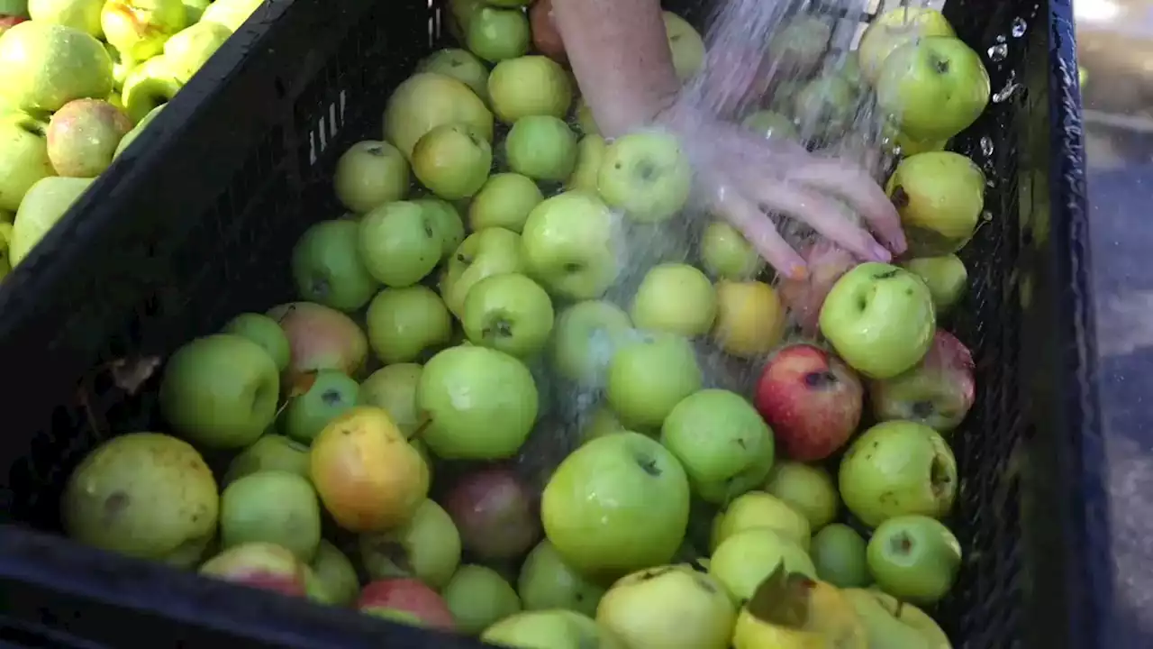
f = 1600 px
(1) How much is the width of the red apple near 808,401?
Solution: approx. 5.9 cm
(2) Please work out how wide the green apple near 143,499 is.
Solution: approx. 7.3 cm
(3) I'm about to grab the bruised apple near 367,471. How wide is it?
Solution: approx. 6.3 cm
